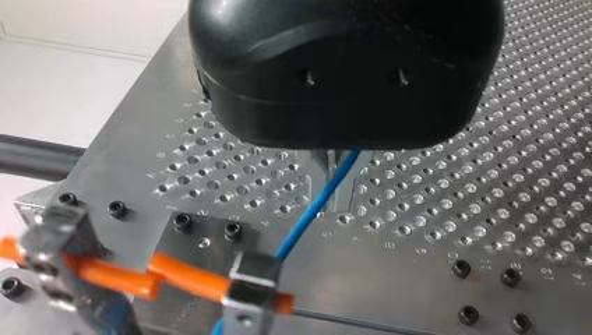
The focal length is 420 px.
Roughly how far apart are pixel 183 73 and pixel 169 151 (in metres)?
0.100

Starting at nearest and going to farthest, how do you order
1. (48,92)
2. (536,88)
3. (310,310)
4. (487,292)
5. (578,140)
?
(310,310), (487,292), (578,140), (536,88), (48,92)

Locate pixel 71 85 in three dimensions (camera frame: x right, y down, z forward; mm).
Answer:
(-769, -319, 1431)

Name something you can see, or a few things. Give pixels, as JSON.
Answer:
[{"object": "cable", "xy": [314, 210]}]

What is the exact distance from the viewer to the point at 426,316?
0.239 m

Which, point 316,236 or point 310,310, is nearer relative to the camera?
point 310,310

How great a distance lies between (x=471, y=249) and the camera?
27.6 centimetres

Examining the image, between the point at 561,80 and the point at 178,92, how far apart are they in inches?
15.09

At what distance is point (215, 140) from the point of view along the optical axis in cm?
31.7

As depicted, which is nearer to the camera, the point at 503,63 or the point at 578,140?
the point at 578,140

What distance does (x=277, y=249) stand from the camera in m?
0.257

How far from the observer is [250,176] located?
296 mm

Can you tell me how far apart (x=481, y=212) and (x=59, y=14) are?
1.607 meters

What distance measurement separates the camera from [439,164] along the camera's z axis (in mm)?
330

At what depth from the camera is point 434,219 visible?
289mm

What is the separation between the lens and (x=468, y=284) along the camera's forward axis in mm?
257

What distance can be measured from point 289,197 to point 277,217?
0.77 inches

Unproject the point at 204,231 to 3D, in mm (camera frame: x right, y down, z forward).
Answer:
(-58, 30, 255)
